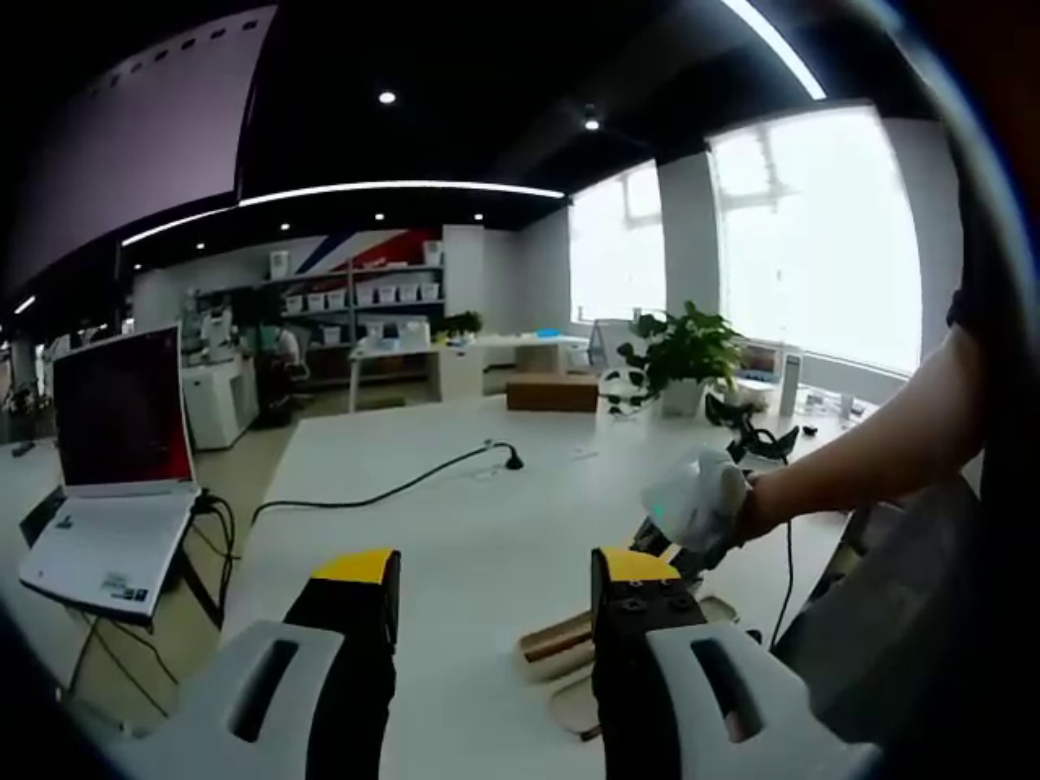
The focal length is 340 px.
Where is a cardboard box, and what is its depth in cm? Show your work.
Location: (528, 390)
Edge pixels: (506, 393), (597, 393)
Size in the image = 597 − 506 = 91 px
Actual size ≈ 30.5 cm
Depth = focal length × actual size / size in the image = 340 × 30.5 / 91 = 114.0 cm
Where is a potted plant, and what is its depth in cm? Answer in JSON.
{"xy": [691, 353], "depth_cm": 101.4}
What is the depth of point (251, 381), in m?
3.84
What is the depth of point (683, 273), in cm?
330.2
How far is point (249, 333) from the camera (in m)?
3.99
